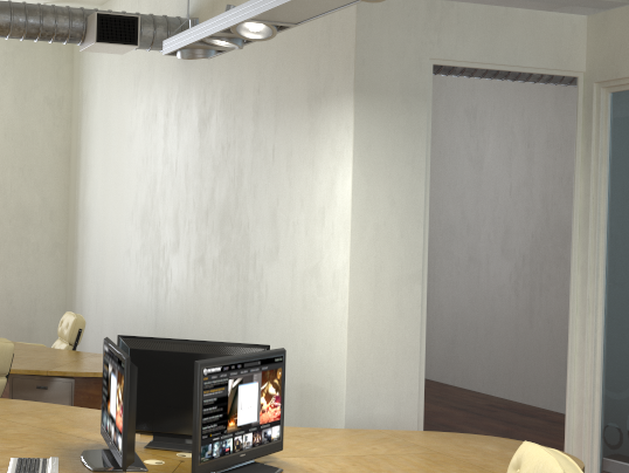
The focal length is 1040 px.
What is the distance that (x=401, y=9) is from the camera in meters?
6.94

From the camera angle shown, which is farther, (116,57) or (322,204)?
(116,57)

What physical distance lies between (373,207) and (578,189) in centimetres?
160

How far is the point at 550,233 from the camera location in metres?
12.3

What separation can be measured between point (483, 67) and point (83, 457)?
3909 mm

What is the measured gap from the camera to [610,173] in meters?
7.53

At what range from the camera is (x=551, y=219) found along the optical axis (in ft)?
40.4

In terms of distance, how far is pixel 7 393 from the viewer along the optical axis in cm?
1091

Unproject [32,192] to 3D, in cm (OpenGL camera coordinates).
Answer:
(-351, 55, -1264)

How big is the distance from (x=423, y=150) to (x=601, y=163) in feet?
4.29

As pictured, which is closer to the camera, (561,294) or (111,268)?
(111,268)

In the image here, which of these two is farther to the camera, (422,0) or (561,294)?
(561,294)

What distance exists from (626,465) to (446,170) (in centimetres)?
707

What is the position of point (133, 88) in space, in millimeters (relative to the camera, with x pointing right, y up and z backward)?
(-1867, 1547, -10689)

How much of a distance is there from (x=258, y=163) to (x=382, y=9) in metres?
1.66

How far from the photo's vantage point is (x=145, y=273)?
1020 centimetres

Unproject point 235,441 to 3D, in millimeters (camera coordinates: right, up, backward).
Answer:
(-362, -938, -4782)

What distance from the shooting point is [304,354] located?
287 inches

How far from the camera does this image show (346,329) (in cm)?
680

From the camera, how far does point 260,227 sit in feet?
26.1

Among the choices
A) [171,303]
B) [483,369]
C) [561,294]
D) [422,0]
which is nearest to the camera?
[422,0]

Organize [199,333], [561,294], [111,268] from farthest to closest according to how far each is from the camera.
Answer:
1. [561,294]
2. [111,268]
3. [199,333]

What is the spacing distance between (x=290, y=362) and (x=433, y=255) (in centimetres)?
698
